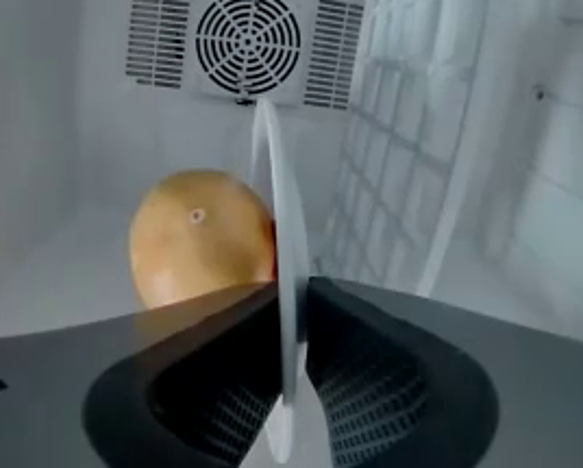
When you look at this picture and think about how far things are from the camera, which would you say is nearer, the fan grille at pixel (249, 35) or the food at pixel (199, 238)? Use a full sentence. Checking the fan grille at pixel (249, 35) against the food at pixel (199, 238), the one with less depth is the food.
From the camera's point of view, how much farther is the spot at pixel (109, 140) than the spot at pixel (168, 244)? Use a full sentence. Taking the spot at pixel (168, 244) as the reference, the spot at pixel (109, 140) is farther away by 13.4 cm.
Report the depth value at the spot at pixel (68, 75). Use a full sentence. The camera depth at the spot at pixel (68, 75) is 20.8 cm.
How far do you reckon the food at pixel (199, 238) is from the fan grille at pixel (249, 35)? Use a full sentence. The estimated distance from the fan grille at pixel (249, 35) to the food at pixel (199, 238) is 17.0 cm.
distance from camera to the spot at pixel (553, 18)? Use a full sentence. Judging by eye, the spot at pixel (553, 18) is 17.7 cm from the camera.
